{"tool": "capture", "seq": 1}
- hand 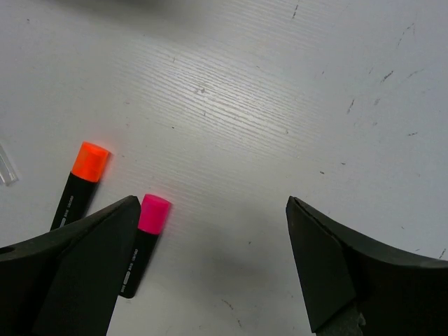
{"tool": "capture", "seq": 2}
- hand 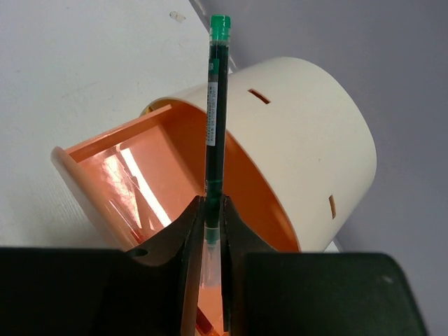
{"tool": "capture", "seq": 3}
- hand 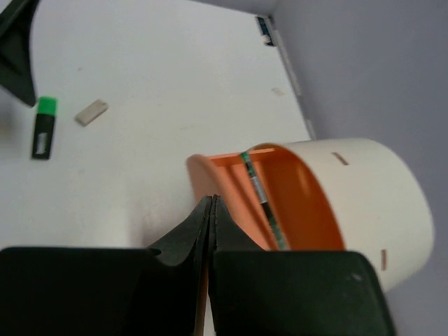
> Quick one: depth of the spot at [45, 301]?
3.0 centimetres
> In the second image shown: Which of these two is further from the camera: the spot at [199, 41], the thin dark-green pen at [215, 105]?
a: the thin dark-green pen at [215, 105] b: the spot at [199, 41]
b
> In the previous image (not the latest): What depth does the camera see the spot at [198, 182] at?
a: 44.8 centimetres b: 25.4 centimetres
b
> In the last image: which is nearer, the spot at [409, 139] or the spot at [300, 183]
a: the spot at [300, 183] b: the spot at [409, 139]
a
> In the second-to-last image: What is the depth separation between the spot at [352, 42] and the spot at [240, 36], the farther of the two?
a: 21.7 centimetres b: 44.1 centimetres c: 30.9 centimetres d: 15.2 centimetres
d
